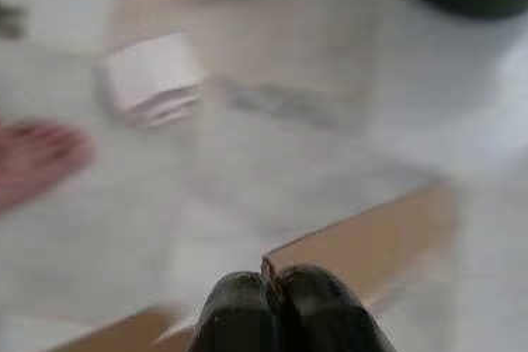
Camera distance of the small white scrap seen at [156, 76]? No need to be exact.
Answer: 69cm
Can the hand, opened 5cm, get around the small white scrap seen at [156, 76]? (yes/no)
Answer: No
